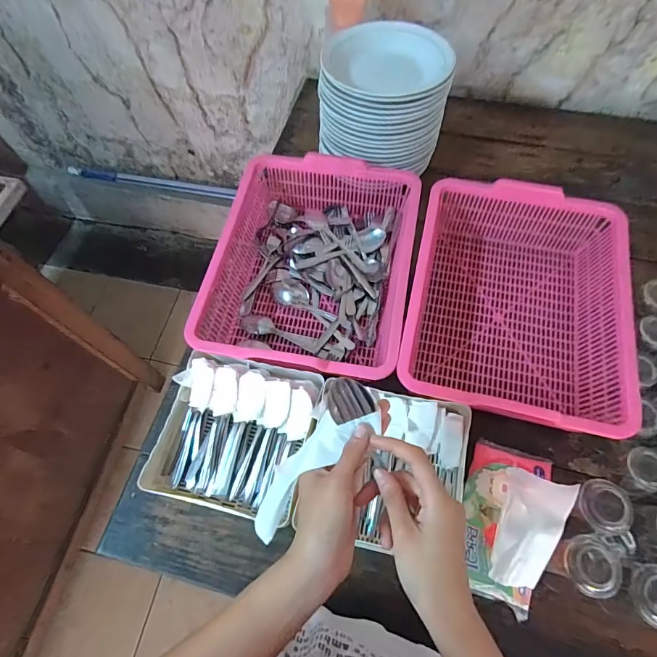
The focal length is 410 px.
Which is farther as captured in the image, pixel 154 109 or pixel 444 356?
pixel 154 109

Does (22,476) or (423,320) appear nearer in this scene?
(423,320)

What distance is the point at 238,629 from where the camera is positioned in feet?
0.951

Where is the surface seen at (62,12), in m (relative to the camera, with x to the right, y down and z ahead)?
(-0.758, -0.901, 1.172)

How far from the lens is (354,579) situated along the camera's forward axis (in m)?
0.558

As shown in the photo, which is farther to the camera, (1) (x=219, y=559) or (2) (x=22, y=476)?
(2) (x=22, y=476)

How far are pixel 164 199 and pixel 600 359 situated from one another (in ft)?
5.564

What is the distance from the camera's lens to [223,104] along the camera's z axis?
50.83 inches

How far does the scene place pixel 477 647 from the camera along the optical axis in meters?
0.282

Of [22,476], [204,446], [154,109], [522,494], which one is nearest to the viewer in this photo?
[522,494]

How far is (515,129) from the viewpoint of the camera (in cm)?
101.0

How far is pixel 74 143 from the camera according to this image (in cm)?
165.5

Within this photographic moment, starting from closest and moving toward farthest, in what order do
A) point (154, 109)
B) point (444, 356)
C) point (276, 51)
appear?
point (444, 356)
point (276, 51)
point (154, 109)

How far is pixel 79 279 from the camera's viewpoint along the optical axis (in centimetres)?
162.2

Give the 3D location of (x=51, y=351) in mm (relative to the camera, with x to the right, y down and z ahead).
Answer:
(-603, 50, 896)

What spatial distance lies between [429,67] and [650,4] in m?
0.469

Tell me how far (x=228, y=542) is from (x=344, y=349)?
1.095ft

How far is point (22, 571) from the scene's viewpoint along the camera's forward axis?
37.02 inches

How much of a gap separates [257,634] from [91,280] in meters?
1.654

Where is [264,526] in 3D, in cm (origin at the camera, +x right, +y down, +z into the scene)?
(-6.6, 20.2, 42.1)

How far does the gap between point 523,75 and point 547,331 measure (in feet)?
2.190

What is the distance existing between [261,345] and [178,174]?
4.107ft

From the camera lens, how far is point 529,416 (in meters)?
0.525
